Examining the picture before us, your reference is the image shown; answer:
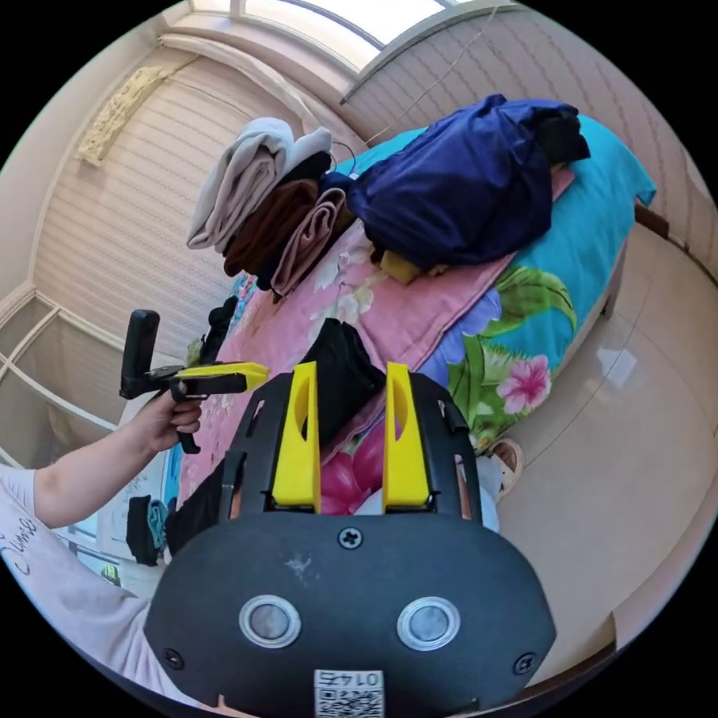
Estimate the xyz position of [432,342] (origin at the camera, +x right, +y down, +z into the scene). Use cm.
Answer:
(6.4, -1.5, 18.8)

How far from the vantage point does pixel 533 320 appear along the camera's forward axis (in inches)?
6.26

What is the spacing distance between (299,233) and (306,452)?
1.460ft

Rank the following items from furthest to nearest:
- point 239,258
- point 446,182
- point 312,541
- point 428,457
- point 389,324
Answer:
point 239,258, point 389,324, point 446,182, point 428,457, point 312,541

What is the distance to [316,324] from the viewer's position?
0.351m

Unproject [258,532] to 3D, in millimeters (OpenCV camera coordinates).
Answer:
(-25, 43, 42)

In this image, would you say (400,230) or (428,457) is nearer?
(428,457)

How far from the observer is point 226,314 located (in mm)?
1066

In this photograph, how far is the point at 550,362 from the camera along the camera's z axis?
0.557ft

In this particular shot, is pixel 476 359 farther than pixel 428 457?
Yes

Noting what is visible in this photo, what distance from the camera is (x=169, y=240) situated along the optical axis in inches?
50.97

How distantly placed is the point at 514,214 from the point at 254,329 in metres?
0.656

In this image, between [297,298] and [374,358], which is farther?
[297,298]

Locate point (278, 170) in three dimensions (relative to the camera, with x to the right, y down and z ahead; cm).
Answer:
(-14.9, -35.6, 31.2)

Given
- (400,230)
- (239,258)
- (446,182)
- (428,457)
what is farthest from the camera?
(239,258)

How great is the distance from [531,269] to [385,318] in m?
0.151

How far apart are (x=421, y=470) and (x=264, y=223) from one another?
48.5 centimetres

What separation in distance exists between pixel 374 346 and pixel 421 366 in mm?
61

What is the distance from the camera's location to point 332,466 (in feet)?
0.779

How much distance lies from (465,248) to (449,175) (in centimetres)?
6.7

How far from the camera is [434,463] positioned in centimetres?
6.7

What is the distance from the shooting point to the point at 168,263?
1393 millimetres

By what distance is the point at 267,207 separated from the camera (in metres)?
0.357
